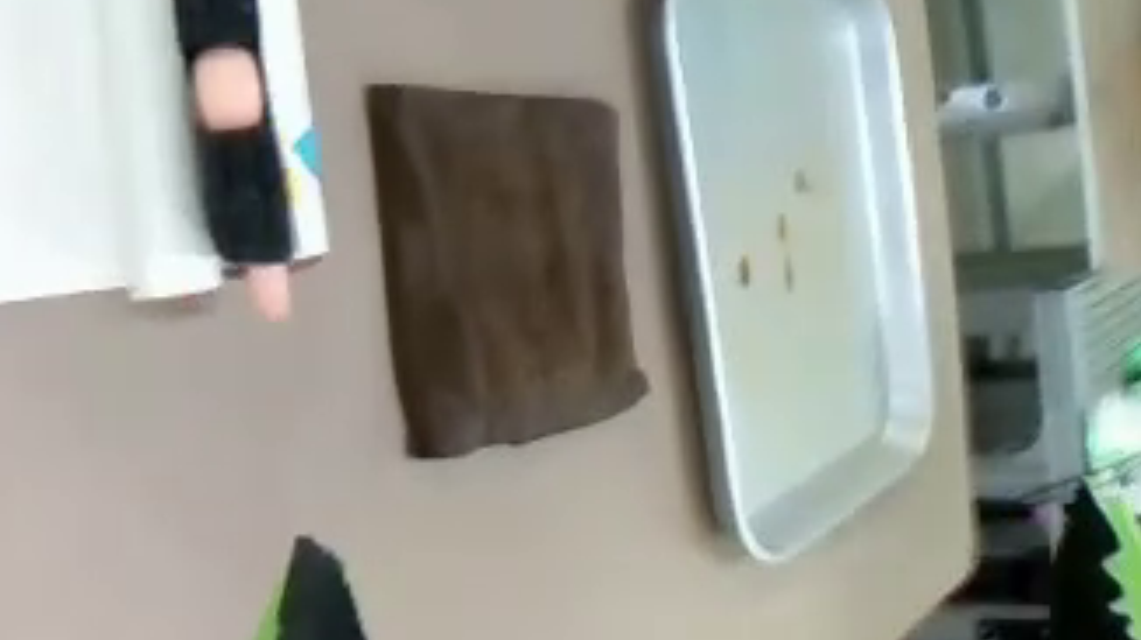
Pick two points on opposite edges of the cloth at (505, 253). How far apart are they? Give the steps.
Physical size ≈ 16.2 cm
Edge pixels: (488, 94), (526, 441)
Size in the image = √((526 − 488)² + (441 − 94)²) = 349 px
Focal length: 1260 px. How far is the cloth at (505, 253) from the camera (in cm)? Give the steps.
Distance = focal length × physical size / size in the image = 1260 × 16.2 / 349 = 58.5 cm
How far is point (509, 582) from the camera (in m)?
0.57
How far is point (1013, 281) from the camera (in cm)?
212.2
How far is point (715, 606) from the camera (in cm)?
71.8
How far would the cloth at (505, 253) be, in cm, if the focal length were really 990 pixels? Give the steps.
Distance = focal length × physical size / size in the image = 990 × 16.2 / 349 = 46.0 cm
